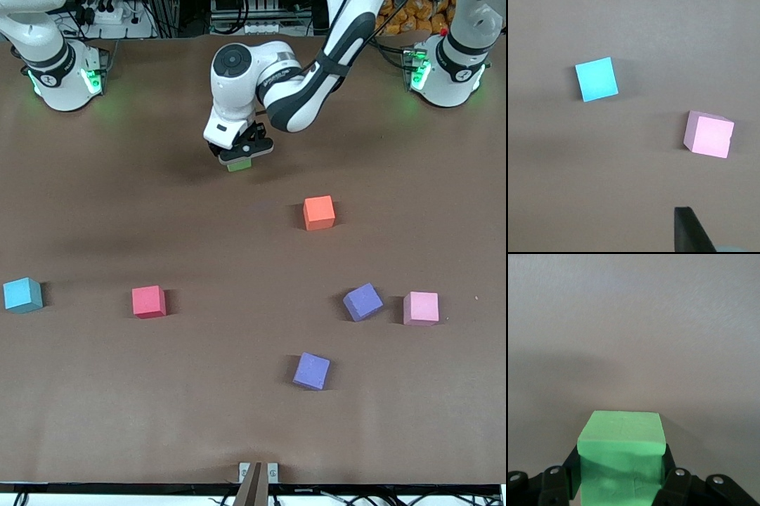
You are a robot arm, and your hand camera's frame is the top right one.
true width of the pink block near (709, 133) (centimetres): 7.5
